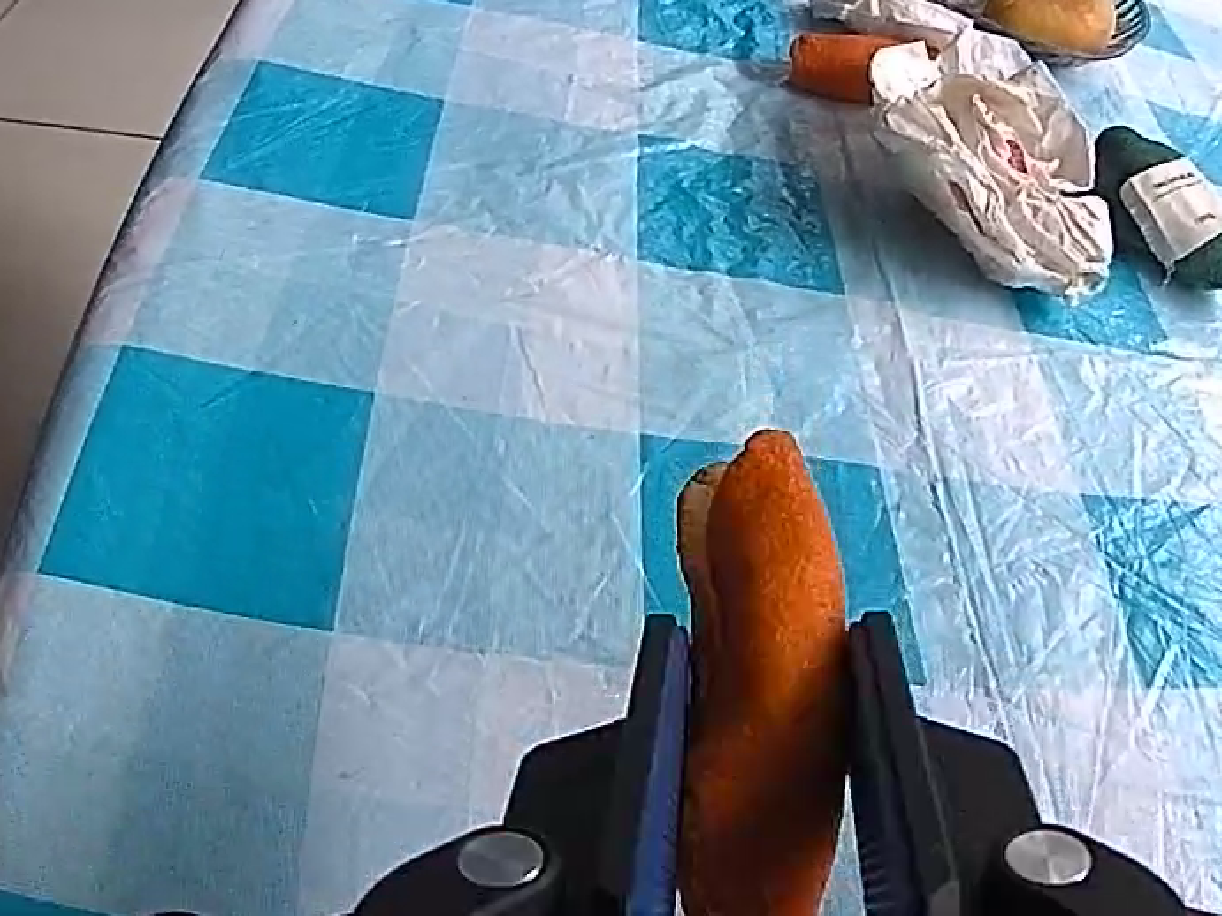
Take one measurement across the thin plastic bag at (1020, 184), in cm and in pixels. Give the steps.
True size ≈ 7.6 cm
Endpoints: (934, 73), (1099, 285)
Apparent size = √((1099 − 934)² + (285 − 73)²) = 269 px
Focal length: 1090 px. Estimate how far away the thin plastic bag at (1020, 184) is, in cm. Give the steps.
Depth = focal length × true size ÷ apparent size = 1090 × 7.6 ÷ 269 = 30.8 cm
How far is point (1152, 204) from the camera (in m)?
0.328
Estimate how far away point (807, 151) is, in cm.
32.3
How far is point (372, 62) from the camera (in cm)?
28.9
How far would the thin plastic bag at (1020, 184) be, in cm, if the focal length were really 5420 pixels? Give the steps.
Depth = focal length × true size ÷ apparent size = 5420 × 7.6 ÷ 269 = 153.1 cm
